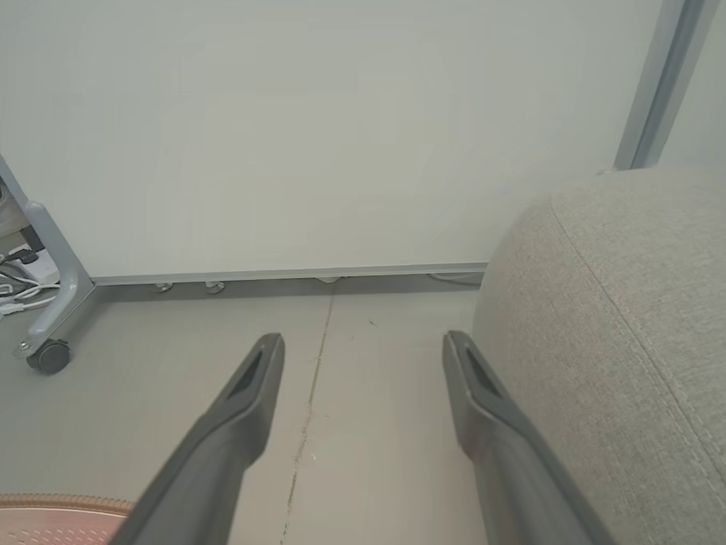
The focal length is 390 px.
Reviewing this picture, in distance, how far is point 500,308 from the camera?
0.329m

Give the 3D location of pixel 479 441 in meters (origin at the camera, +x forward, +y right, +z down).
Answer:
(0.084, 0.025, 0.036)

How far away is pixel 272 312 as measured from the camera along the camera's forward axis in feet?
2.312

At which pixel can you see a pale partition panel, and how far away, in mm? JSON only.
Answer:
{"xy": [286, 135], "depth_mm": 552}

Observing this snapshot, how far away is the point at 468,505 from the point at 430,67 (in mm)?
523

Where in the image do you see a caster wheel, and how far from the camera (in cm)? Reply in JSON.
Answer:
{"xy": [48, 358], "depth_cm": 61.5}

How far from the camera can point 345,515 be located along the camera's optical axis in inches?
16.68

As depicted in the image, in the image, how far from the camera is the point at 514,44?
482 mm

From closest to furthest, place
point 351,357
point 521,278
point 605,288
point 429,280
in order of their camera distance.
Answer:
point 605,288, point 521,278, point 351,357, point 429,280

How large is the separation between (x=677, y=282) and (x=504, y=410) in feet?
0.600

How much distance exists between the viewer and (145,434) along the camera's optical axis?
1.709 ft

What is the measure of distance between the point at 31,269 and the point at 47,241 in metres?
0.292

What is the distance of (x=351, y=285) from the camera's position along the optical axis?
0.751 metres

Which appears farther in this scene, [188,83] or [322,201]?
[322,201]

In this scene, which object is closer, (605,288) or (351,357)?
(605,288)

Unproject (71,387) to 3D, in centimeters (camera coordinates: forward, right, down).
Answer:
(59.8, -46.3, 18.3)

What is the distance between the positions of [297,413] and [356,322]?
0.190m

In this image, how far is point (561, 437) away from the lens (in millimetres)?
217

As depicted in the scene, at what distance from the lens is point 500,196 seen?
60.5cm
